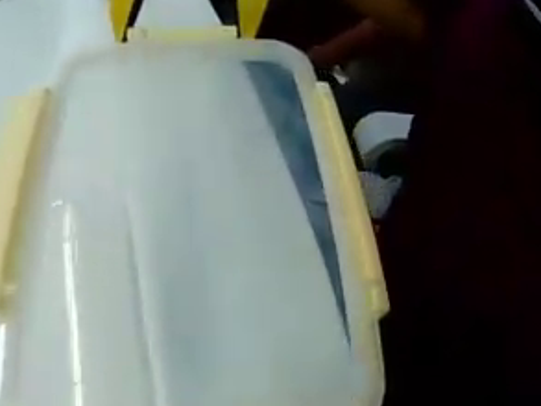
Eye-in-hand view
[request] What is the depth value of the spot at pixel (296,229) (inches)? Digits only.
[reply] 9.5
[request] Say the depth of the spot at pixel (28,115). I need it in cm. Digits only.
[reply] 14.3
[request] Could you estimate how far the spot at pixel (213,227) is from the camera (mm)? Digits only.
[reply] 222
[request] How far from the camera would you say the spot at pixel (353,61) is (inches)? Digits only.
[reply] 28.7
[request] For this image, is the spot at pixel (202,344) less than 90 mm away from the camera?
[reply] No.
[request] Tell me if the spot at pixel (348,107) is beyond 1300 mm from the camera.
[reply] No.
